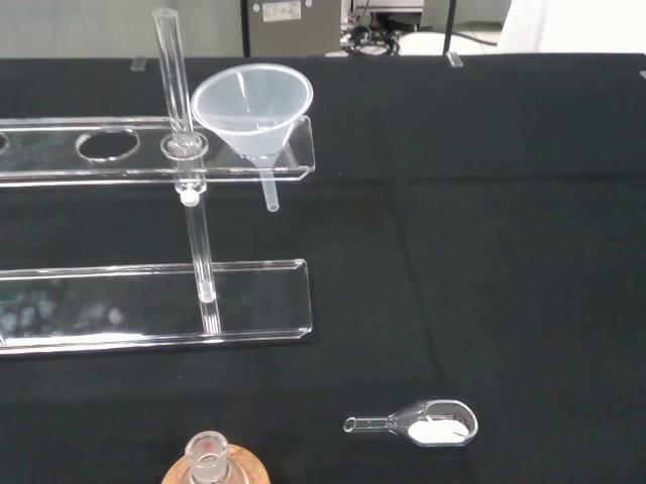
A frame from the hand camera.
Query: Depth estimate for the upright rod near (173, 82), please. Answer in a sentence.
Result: From the viewpoint of this photo, the upright rod near (173, 82) is 43.1 cm away.
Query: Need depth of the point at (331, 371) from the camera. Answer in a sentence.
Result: From the viewpoint of this photo, the point at (331, 371) is 54.4 cm away.
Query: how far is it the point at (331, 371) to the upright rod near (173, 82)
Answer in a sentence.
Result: Measured in 3D, the distance from the point at (331, 371) to the upright rod near (173, 82) is 27.6 cm.
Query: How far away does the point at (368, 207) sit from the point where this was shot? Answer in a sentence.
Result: In camera coordinates, the point at (368, 207) has a depth of 71.3 cm.
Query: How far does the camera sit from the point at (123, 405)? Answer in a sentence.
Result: In camera coordinates, the point at (123, 405) has a depth of 51.3 cm.
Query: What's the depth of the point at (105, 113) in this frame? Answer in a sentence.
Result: The estimated depth of the point at (105, 113) from the camera is 83.5 cm.
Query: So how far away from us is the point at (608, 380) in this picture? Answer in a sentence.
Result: Along the camera's viewing axis, the point at (608, 380) is 55.2 cm out.
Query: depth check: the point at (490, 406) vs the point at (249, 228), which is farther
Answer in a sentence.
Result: Depth comparison of the point at (490, 406) and the point at (249, 228): the farther is the point at (249, 228).
